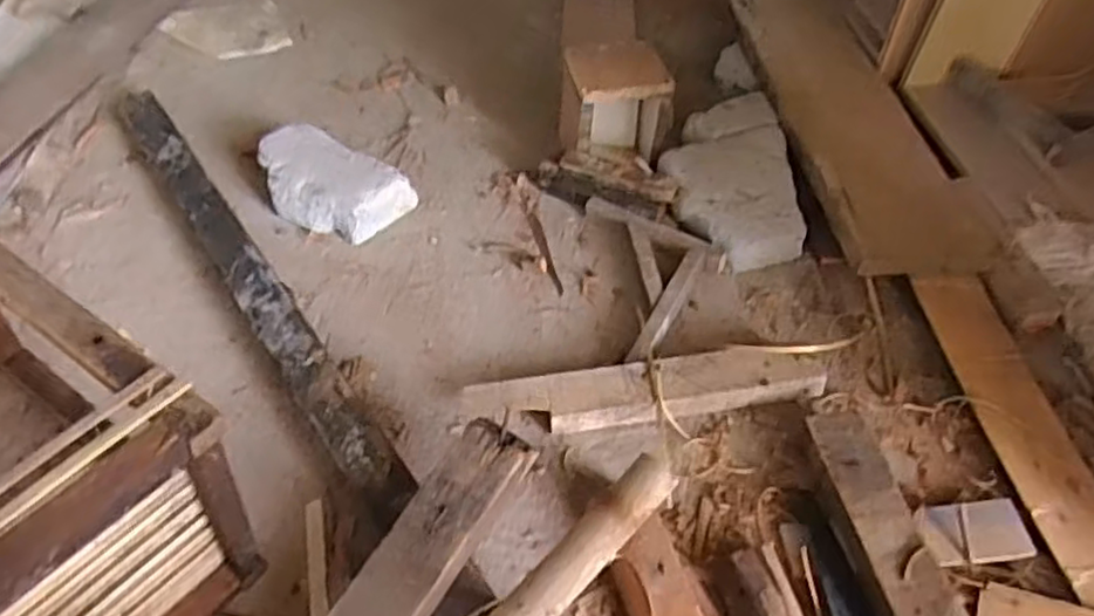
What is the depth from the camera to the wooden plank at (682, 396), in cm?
90.9
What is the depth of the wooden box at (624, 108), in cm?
113.5
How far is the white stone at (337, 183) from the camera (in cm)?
110.8
